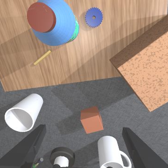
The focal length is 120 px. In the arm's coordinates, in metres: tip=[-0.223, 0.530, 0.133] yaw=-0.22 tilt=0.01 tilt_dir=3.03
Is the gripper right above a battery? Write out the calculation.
Battery: pixel (38, 163)
Where the gripper would land: (85, 75)
Error right in the image ≈ -0.167 m
Error up in the image ≈ -0.338 m
Image right, in the arm's axes = (cos(yaw), sin(yaw)) = (cos(-0.22), sin(-0.22)) = (0.976, -0.218)
Image up, in the arm's axes = (-sin(yaw), cos(yaw)) = (0.218, 0.976)
Move = error right × image right + error up × image up = -0.167 × (0.976, -0.218) + (-0.338) × (0.218, 0.976) = (-0.237, -0.293) m
Target = tip + move = (-0.223, 0.530) + (-0.237, -0.293) = (-0.460, 0.237) m
Distance to move = √((-0.237)² + (-0.293)²) = 0.377 m
Lined up (within 0.02 m)? 0.377 ≥ 0.02, so no
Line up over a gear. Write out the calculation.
Gear: pixel (94, 13)
Where the gripper would land: (85, 75)
Error right in the image ≈ 0.015 m
Error up in the image ≈ 0.146 m
Image right, in the arm's axes = (cos(yaw), sin(yaw)) = (cos(-0.22), sin(-0.22)) = (0.976, -0.218)
Image up, in the arm's axes = (-sin(yaw), cos(yaw)) = (0.218, 0.976)
Move = error right × image right + error up × image up = 0.015 × (0.976, -0.218) + 0.146 × (0.218, 0.976) = (0.046, 0.139) m
Target = tip + move = (-0.223, 0.530) + (0.046, 0.139) = (-0.177, 0.669) m
Distance to move = √(0.046² + 0.139²) = 0.146 m
Lined up before moving (within 0.02 m)? 0.146 ≥ 0.02, so no
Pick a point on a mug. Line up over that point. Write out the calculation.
Mug: pixel (111, 153)
Where the gripper would land: (85, 75)
Error right in the image ≈ 0.078 m
Error up in the image ≈ -0.207 m
Image right, in the arm's axes = (cos(yaw), sin(yaw)) = (cos(-0.22), sin(-0.22)) = (0.976, -0.218)
Image up, in the arm's axes = (-sin(yaw), cos(yaw)) = (0.218, 0.976)
Move = error right × image right + error up × image up = 0.078 × (0.976, -0.218) + (-0.207) × (0.218, 0.976) = (0.031, -0.219) m
Target = tip + move = (-0.223, 0.530) + (0.031, -0.219) = (-0.192, 0.311) m
Distance to move = √(0.031² + (-0.219)²) = 0.221 m
Lined up before moving (within 0.02 m)? 0.221 ≥ 0.02, so no
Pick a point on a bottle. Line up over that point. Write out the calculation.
Bottle: pixel (47, 22)
Where the gripper would land: (85, 75)
Error right in the image ≈ -0.044 m
Error up in the image ≈ 0.113 m
Image right, in the arm's axes = (cos(yaw), sin(yaw)) = (cos(-0.22), sin(-0.22)) = (0.976, -0.218)
Image up, in the arm's axes = (-sin(yaw), cos(yaw)) = (0.218, 0.976)
Move = error right × image right + error up × image up = -0.044 × (0.976, -0.218) + 0.113 × (0.218, 0.976) = (-0.018, 0.120) m
Target = tip + move = (-0.223, 0.530) + (-0.018, 0.120) = (-0.241, 0.650) m
Distance to move = √((-0.018)² + 0.120²) = 0.121 m
Lined up before moving (within 0.02 m)? 0.121 ≥ 0.02, so no
